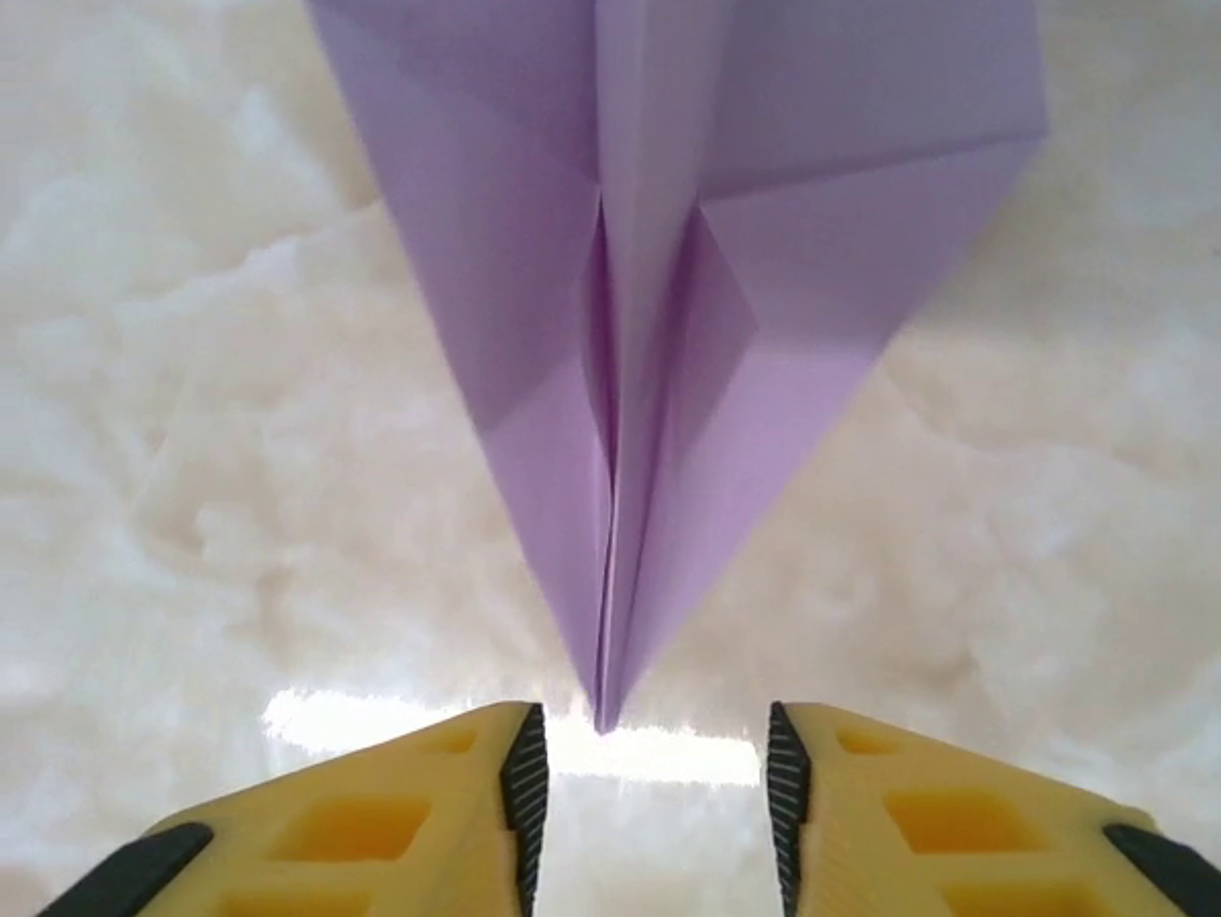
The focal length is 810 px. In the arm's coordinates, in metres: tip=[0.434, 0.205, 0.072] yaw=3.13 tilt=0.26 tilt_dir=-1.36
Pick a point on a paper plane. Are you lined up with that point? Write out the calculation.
Paper plane: pixel (674, 246)
Spot straight below the gripper: (673, 575)
Offset right in the image: about 0.000 m
Offset up in the image: about 0.057 m
Image right, in the arm's axes = (cos(yaw), sin(yaw)) = (cos(3.13), sin(3.13)) = (-1.000, 0.012)
Image up, in the arm's axes = (-sin(yaw), cos(yaw)) = (-0.012, -1.000)
Move = offset right * image right + offset up * image up = 0.000 * (-1.000, 0.012) + 0.057 * (-0.012, -1.000) = (-0.001, -0.057) m
Goal = tip + move = (0.434, 0.205) + (-0.001, -0.057) = (0.433, 0.148) m
Distance to move = sqrt((-0.001)^2 + (-0.057)^2) = 0.057 m
Lined up (within 0.02 m)? 0.057 >= 0.02, so no
